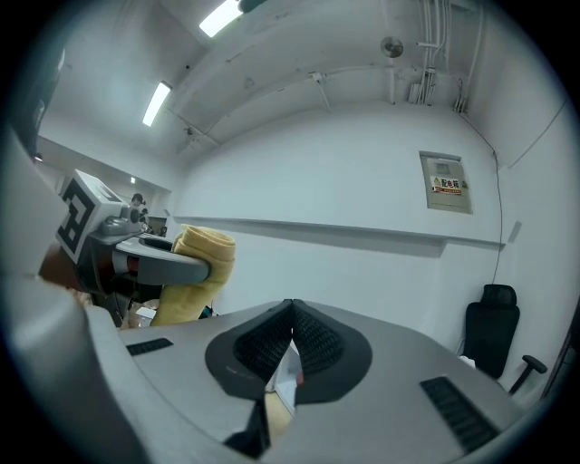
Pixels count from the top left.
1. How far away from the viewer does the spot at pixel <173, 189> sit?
Depth: 2733 millimeters.
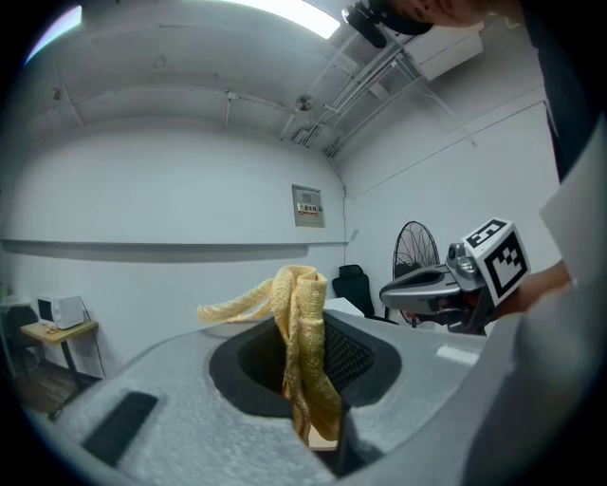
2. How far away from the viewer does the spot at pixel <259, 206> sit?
Depth: 1443 millimeters.
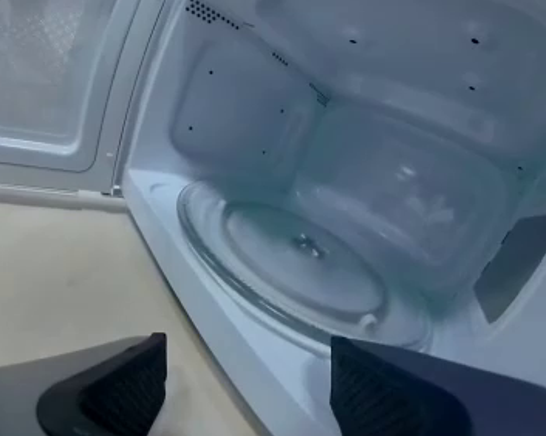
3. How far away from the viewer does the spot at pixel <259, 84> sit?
Depth: 257 millimeters.
